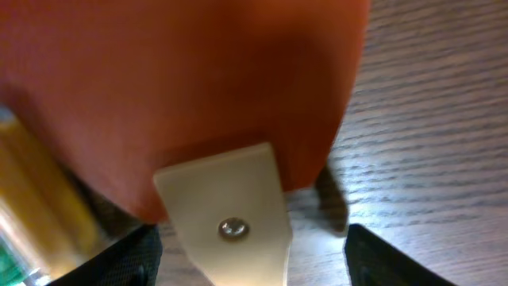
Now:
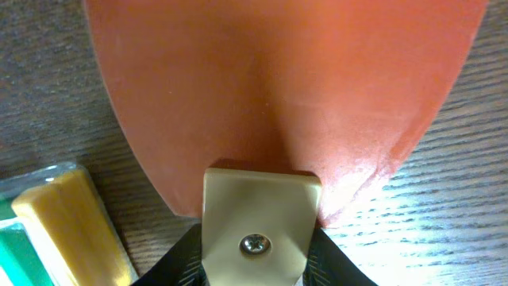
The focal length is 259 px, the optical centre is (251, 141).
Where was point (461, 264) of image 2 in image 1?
[439, 223]
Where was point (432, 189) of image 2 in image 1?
[416, 145]
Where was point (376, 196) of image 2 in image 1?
[359, 152]
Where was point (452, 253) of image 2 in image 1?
[431, 211]
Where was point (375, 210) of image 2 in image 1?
[357, 167]
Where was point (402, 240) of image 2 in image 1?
[383, 199]
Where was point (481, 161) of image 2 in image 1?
[466, 116]
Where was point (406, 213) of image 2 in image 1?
[388, 170]
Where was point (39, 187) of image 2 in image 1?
out of view
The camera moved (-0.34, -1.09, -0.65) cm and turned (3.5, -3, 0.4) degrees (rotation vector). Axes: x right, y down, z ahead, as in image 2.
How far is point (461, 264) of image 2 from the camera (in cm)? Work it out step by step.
Match in image 1: (439, 223)
Lens distortion: small
With the camera's turn undone = (439, 223) rotated by (-3.5, 3, -0.4) degrees = (466, 243)
Disparity in y = 243 - 264 = -21 px
Pixels from centre = 243 - 141 = 102 px
Depth = (focal length · move down - pixels from centre · move ahead) / disparity = (259 · (-1.09) - 102 · (-0.65)) / (-21) = (-282.31 - (-66.3)) / (-21) = -216.01 / (-21) = 10.3 cm
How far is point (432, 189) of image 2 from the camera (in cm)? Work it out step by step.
Match in image 1: (416, 145)
Lens distortion: small
With the camera's turn undone = (416, 145) rotated by (-3.5, 3, -0.4) degrees = (436, 160)
Disparity in y = 160 - 189 = -29 px
Pixels from centre = 160 - 141 = 19 px
Depth = (focal length · move down - pixels from centre · move ahead) / disparity = (259 · (-1.09) - 19 · (-0.65)) / (-29) = (-282.31 - (-12.35)) / (-29) = -269.96 / (-29) = 9.3 cm
